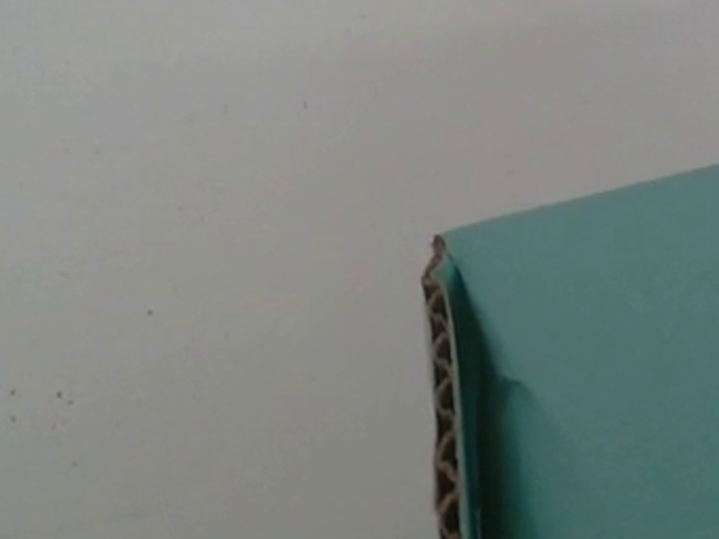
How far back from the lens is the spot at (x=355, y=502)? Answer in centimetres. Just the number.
18.6

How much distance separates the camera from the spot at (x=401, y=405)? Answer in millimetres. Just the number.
195

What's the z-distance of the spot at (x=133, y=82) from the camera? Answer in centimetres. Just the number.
22.9

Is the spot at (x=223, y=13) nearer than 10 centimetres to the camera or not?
no

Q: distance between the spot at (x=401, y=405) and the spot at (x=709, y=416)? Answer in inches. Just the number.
5.0

